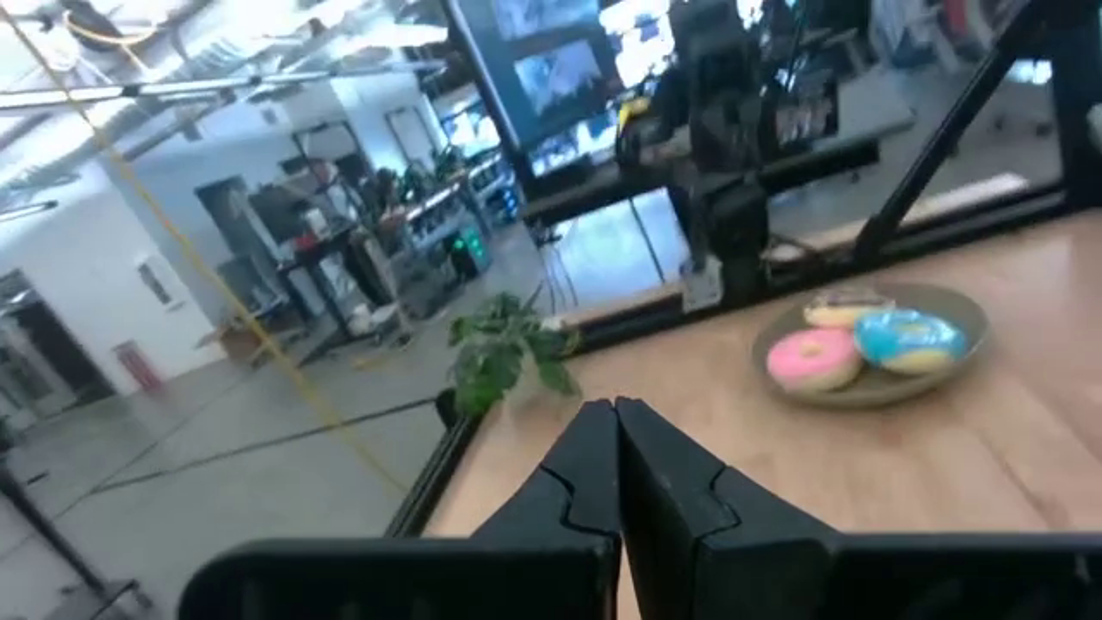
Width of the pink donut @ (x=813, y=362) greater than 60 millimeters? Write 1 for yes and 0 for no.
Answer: 1
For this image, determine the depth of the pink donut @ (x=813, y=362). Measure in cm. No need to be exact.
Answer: 51 centimeters.
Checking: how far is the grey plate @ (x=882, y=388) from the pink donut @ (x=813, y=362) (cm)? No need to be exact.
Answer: Close to 6 centimeters.
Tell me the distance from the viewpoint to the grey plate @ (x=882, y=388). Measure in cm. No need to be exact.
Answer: I'd estimate 48 centimeters.
